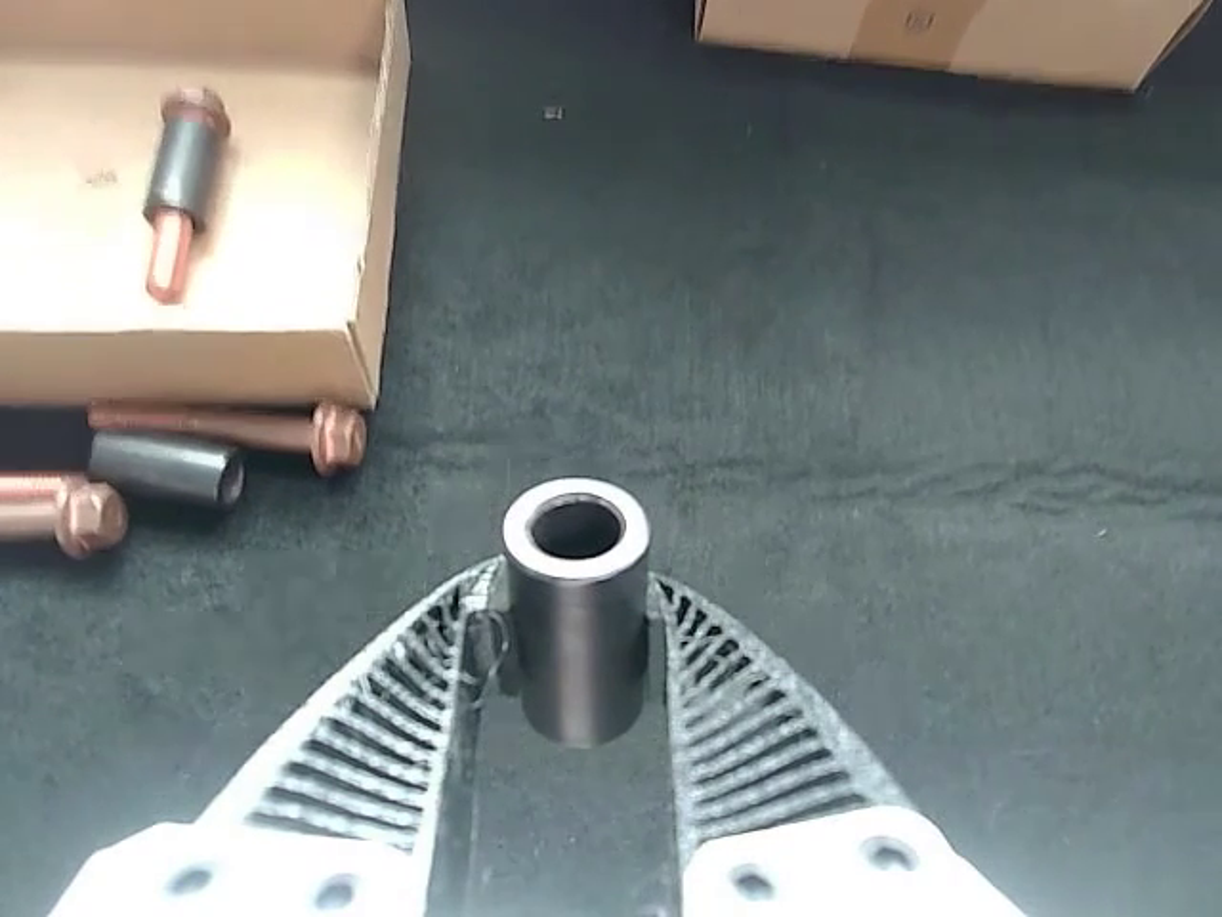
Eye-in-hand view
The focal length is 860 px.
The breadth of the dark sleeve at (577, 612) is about 2 cm.
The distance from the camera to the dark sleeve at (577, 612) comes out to 11 cm.
